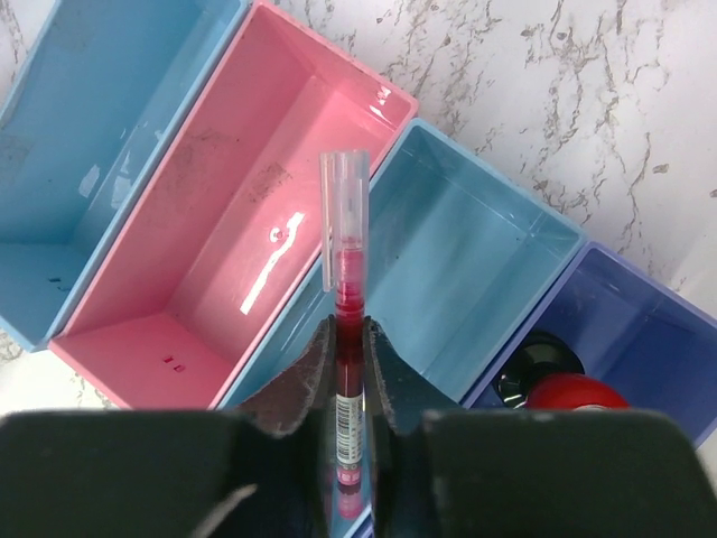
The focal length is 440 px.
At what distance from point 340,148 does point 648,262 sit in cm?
16.5

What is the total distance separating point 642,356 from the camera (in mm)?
203

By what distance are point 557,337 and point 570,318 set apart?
17 mm

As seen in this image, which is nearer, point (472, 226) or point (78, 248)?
point (472, 226)

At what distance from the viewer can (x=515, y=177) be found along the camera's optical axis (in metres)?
0.22

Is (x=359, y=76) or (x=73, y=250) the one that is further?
(x=73, y=250)

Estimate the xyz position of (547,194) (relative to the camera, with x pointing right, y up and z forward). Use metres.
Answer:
(0.096, 0.038, 0.219)

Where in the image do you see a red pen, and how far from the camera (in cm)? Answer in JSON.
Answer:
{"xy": [345, 280], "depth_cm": 14.9}

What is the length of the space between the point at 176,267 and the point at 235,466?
8.09 inches

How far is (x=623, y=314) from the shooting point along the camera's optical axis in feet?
0.70

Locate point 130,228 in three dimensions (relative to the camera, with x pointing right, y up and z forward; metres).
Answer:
(-0.093, 0.017, 0.179)

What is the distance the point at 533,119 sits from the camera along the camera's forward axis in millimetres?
217

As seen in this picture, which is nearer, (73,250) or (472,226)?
(472,226)

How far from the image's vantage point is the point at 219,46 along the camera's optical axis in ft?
0.53

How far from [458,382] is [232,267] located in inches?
5.49

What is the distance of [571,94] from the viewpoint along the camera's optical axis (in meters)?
0.21

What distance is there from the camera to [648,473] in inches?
1.23

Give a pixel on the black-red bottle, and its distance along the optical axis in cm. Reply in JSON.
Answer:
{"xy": [566, 387], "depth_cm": 15.8}

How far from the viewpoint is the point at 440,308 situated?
0.748 feet
